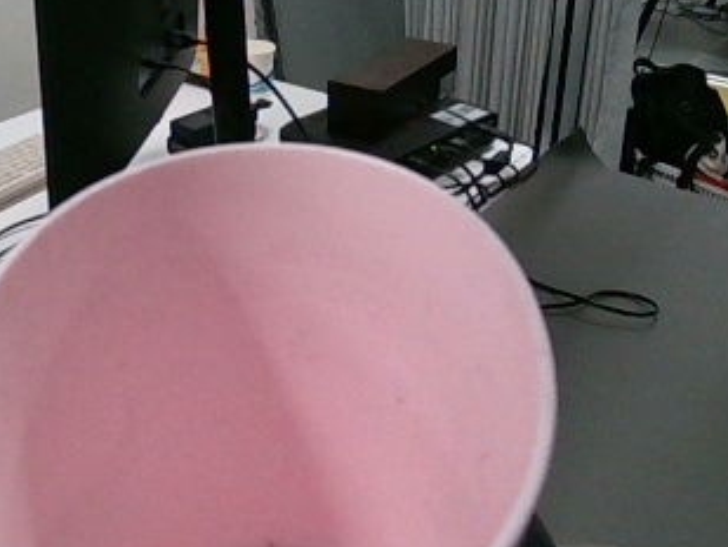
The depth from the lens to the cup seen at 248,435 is 16.8 centimeters.
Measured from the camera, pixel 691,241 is 104.2 centimeters away.
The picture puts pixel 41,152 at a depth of 117.9 centimeters.
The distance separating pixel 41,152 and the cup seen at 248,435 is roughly 110.5 centimeters.
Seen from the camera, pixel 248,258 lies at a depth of 14.6 centimeters.
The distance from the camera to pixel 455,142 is 119.2 centimeters.
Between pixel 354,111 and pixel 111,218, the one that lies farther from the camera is pixel 354,111.
